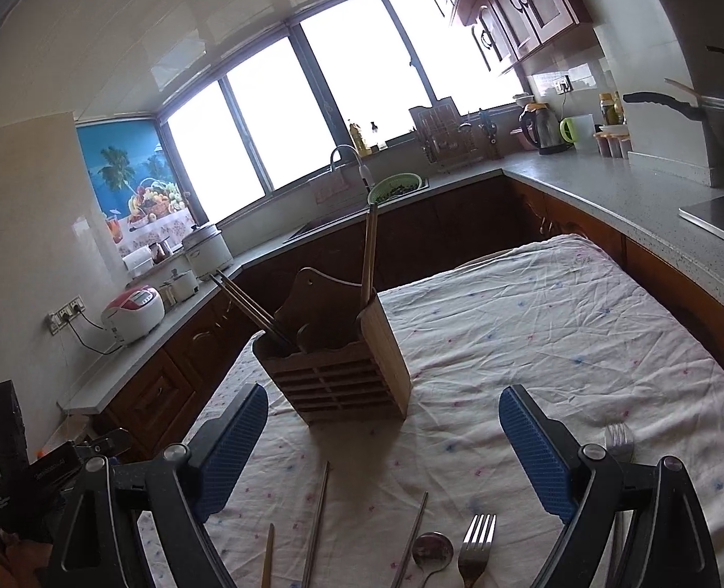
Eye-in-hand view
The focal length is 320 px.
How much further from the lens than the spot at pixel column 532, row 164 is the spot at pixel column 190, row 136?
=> Around 1.05 meters deeper.
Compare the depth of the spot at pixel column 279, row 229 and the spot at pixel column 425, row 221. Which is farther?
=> The spot at pixel column 279, row 229 is farther.
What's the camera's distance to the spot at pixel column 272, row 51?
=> The camera is 1.78 meters from the spot at pixel column 272, row 51.
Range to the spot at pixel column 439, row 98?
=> 1.78 meters from the camera.
